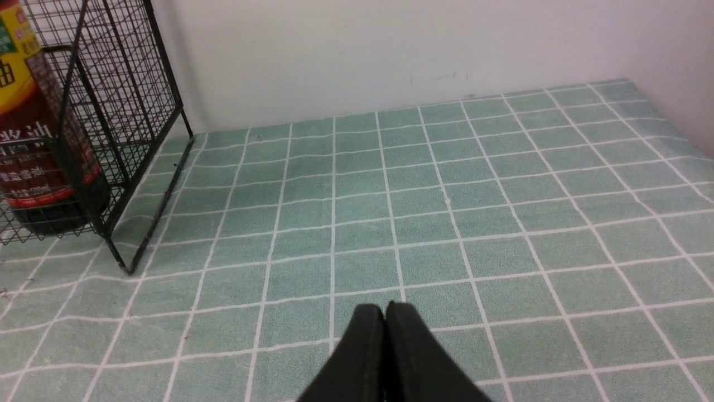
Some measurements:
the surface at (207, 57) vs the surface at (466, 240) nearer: the surface at (466, 240)
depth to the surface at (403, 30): 531 mm
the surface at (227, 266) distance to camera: 391 mm
